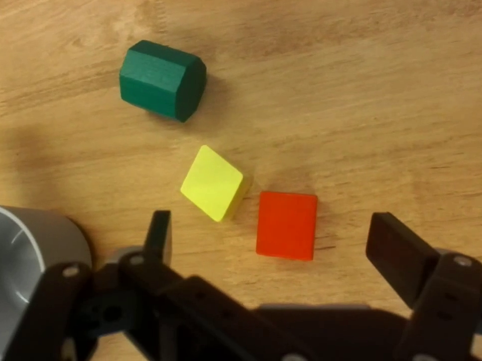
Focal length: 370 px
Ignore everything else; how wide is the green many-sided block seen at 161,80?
My estimate is 4.9 centimetres.
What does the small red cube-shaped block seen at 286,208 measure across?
2.7 centimetres
